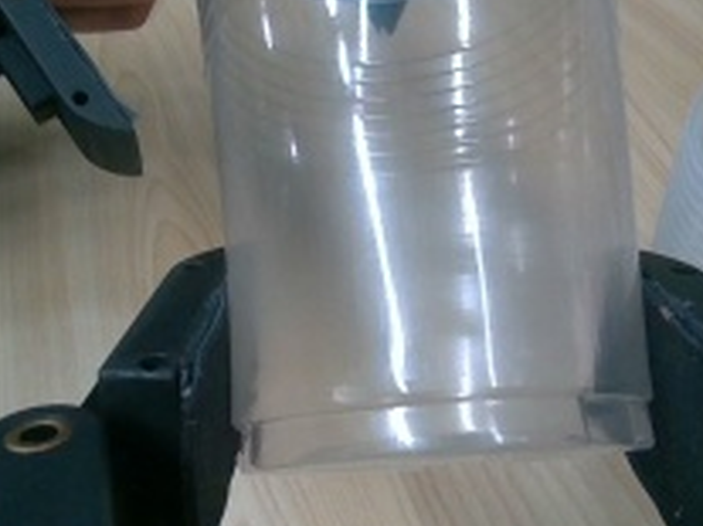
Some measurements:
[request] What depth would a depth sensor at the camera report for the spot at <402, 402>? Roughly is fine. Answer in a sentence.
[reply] It's about 7 cm away.
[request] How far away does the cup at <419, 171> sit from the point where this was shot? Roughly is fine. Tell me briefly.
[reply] Close to 8 cm.
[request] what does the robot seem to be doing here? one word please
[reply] grasping
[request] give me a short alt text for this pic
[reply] clear plastic cup between black gripper fingers
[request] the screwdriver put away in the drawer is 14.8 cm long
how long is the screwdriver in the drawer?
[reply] 14.8 cm
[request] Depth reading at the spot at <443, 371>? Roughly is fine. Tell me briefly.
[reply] Roughly 7 cm.
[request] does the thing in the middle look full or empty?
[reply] looks empty
